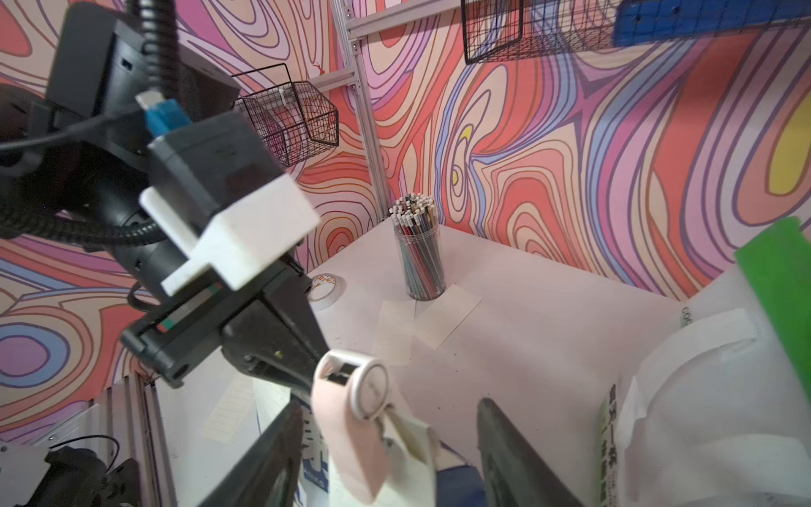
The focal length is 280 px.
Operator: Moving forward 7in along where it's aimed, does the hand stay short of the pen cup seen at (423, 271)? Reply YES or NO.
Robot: YES
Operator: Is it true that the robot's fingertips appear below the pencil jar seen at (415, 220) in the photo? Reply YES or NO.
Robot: YES
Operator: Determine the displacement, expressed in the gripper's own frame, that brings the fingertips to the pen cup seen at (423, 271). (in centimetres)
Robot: Right by 5.6cm, down by 18.3cm and forward by 40.6cm
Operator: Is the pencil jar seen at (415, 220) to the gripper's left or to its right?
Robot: Right
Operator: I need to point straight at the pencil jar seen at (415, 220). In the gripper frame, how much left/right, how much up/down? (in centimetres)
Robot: Right by 3.5cm and down by 8.0cm
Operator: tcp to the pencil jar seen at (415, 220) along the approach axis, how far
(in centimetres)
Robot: 38.9cm
